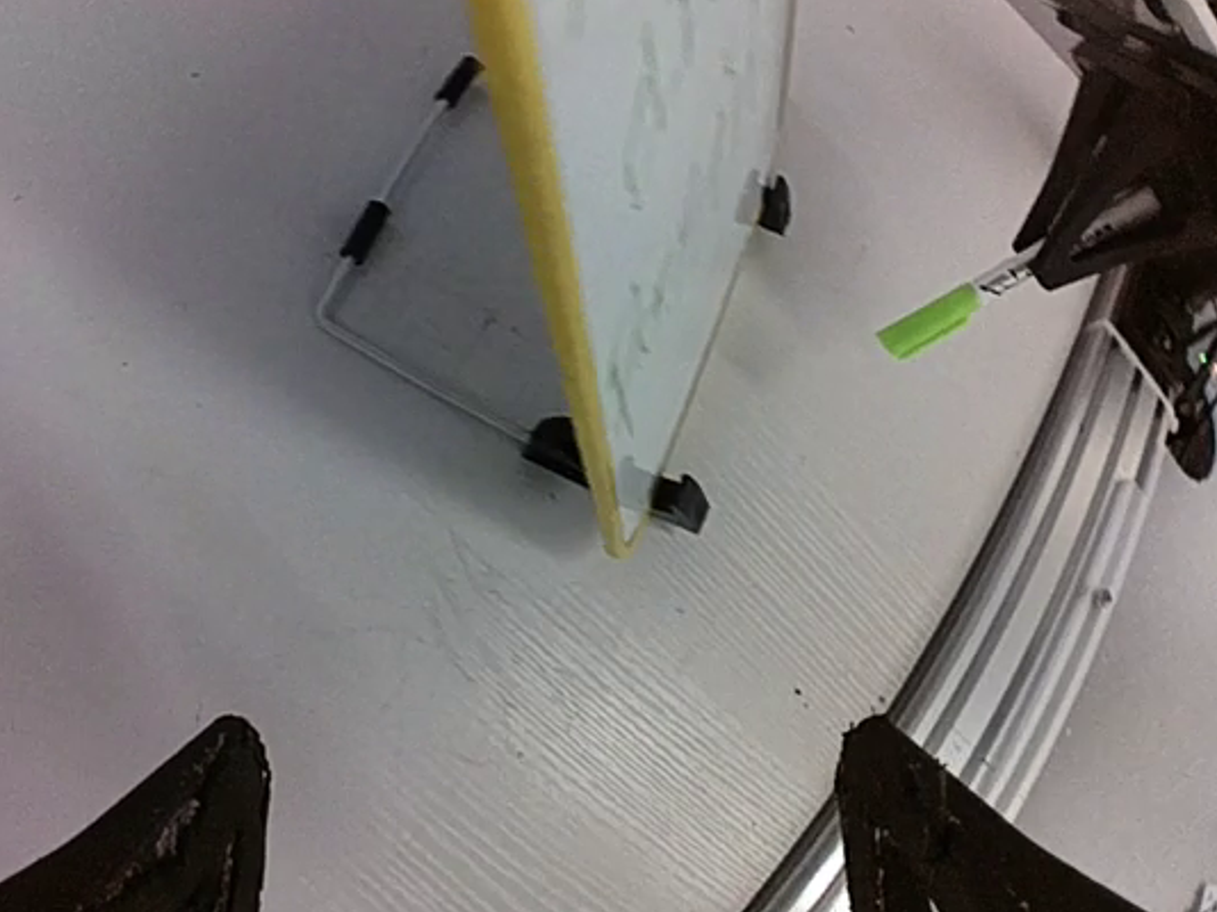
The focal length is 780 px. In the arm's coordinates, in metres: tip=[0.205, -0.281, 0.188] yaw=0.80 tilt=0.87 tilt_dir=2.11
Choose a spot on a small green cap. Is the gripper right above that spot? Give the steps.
Small green cap: pixel (940, 318)
Going straight down, the gripper lands at: (411, 697)
Error right in the image ≈ 0.169 m
Error up in the image ≈ 0.127 m
Image right, in the arm's axes = (cos(yaw), sin(yaw)) = (cos(0.80), sin(0.80)) = (0.697, 0.717)
Image up, in the arm's axes = (-sin(yaw), cos(yaw)) = (-0.717, 0.697)
Move = error right × image right + error up × image up = 0.169 × (0.697, 0.717) + 0.127 × (-0.717, 0.697) = (0.027, 0.210) m
New position = tip + move = (0.205, -0.281) + (0.027, 0.210) = (0.232, -0.071) m
Distance to move = √(0.027² + 0.210²) = 0.212 m
Lined up (within 0.02 m)? 0.212 ≥ 0.02, so no
